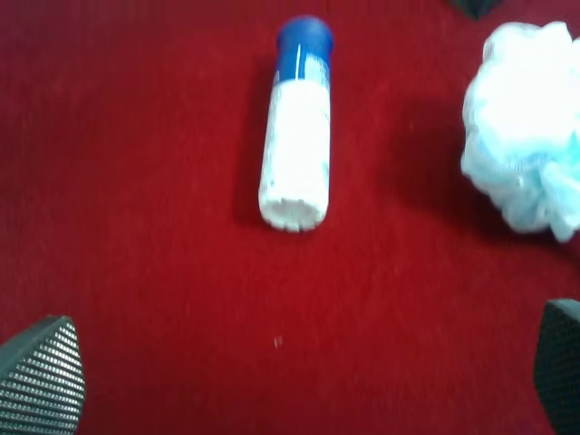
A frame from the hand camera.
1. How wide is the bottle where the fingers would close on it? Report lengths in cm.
About 4.8 centimeters across.
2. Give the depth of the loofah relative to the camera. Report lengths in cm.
That's 35.2 centimeters.
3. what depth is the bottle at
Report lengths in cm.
It's about 39.9 centimeters away.
